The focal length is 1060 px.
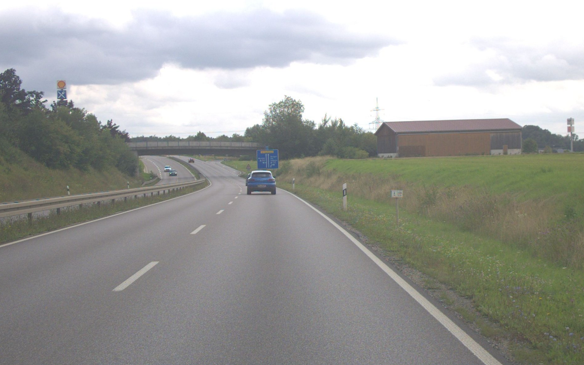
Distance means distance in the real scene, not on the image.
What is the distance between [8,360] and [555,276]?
31.9 feet

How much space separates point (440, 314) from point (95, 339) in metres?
3.74

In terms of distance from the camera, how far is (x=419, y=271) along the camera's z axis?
53.4 ft

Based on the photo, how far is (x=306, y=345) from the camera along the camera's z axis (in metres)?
9.03

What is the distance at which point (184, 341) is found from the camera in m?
9.45

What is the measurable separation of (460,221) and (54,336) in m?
23.3

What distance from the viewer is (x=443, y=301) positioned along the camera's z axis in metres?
12.3

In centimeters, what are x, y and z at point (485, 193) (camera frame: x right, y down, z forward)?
(665, 38, 3646)

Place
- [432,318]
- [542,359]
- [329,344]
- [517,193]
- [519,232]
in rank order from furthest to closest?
[517,193], [519,232], [432,318], [329,344], [542,359]

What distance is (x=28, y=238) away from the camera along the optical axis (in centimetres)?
2331

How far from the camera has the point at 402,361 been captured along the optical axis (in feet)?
27.6

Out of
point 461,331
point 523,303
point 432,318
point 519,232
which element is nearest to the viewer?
point 461,331

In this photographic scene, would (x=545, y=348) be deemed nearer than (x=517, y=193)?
Yes

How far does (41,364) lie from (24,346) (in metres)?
0.92

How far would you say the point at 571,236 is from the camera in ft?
66.1

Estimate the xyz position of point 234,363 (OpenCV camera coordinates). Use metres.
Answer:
(-0.45, 1.40, 8.27)

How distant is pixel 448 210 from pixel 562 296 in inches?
836

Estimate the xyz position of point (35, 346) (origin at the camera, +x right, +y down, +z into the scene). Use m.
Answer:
(-2.20, 1.39, 9.08)

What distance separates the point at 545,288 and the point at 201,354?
6.76 m

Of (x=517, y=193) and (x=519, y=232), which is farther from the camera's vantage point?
(x=517, y=193)

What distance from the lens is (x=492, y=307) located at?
1157 cm

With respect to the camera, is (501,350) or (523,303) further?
(523,303)

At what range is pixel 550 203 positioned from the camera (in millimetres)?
26759
